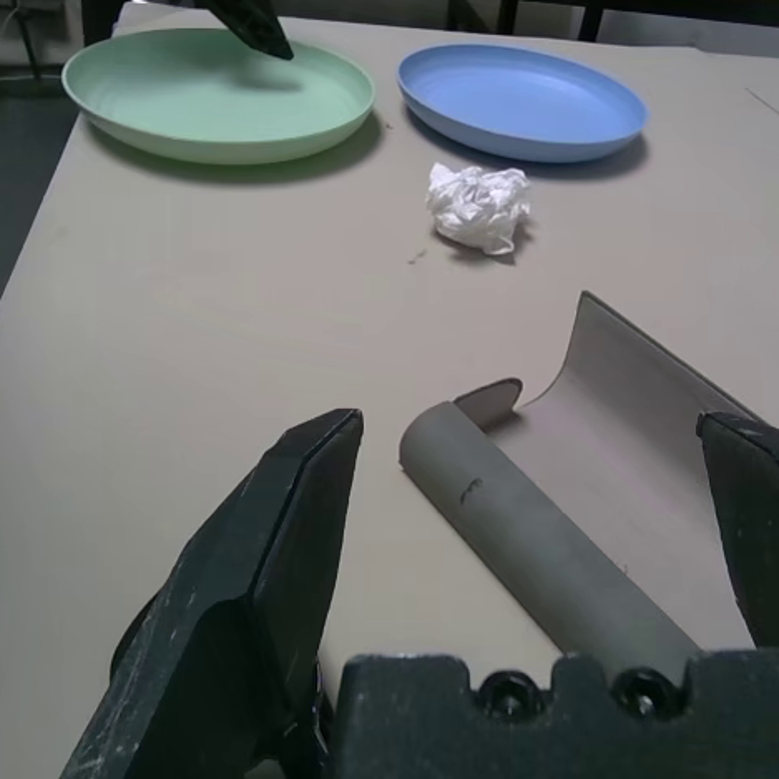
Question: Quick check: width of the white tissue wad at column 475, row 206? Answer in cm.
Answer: 5.2

